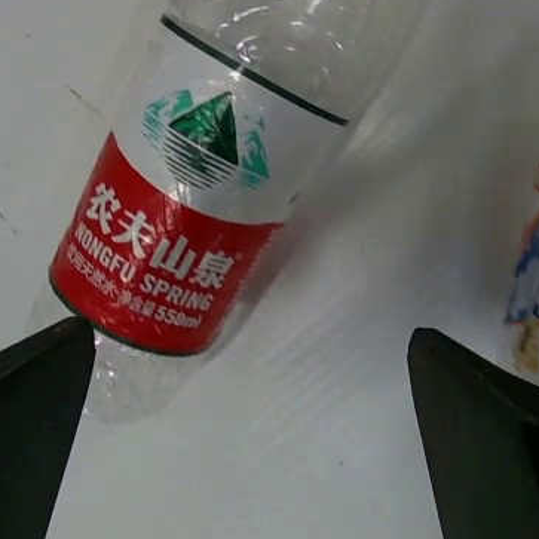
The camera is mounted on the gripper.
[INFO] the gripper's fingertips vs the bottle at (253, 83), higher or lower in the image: lower
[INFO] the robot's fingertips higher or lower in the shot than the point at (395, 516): higher
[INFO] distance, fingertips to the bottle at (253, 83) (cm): 6.6
